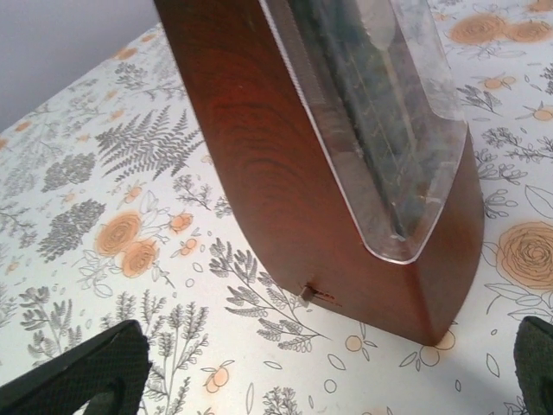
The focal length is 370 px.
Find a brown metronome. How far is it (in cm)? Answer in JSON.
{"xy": [318, 81], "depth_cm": 10.2}
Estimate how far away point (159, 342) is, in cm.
21.9
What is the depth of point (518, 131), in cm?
23.5
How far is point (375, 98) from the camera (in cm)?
12.0
